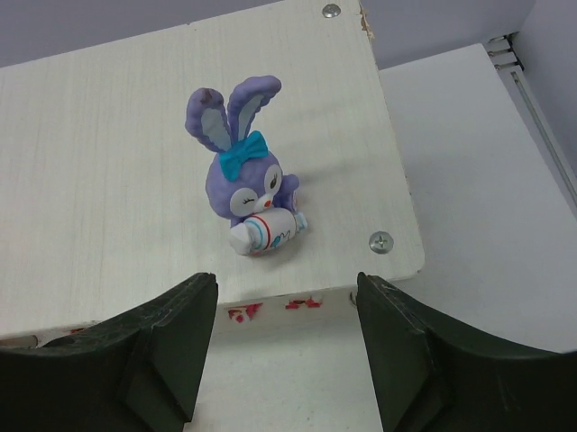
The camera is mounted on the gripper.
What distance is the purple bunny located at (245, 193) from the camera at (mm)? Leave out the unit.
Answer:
148
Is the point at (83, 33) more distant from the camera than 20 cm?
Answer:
yes
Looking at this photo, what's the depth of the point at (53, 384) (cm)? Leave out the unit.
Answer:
4.9
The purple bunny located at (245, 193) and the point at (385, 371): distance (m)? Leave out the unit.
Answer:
0.084
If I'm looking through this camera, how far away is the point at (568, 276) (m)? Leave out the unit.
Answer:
0.475
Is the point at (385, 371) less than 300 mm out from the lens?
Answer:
yes
